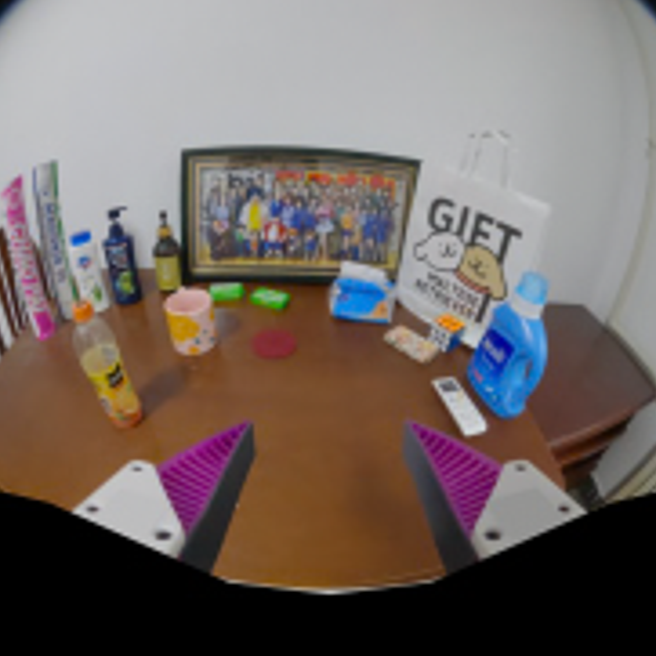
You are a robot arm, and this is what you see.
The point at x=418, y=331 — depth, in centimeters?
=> approximately 69.9 cm
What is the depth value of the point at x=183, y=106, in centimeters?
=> approximately 61.4 cm
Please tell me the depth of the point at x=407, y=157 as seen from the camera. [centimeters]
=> approximately 75.2 cm
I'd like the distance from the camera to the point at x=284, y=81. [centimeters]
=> approximately 61.6 cm
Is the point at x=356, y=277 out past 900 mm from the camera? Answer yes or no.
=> no
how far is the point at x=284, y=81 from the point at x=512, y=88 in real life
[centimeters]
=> approximately 68.8 cm
